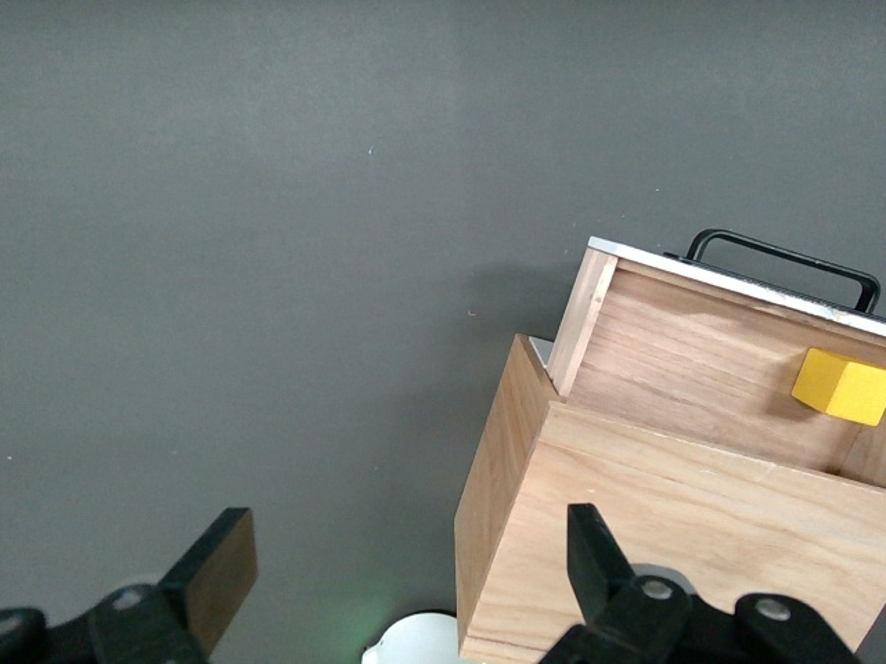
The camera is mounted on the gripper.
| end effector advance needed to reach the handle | 0.30 m |
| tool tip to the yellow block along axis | 0.28 m |
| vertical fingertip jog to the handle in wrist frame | up: 0.10 m |
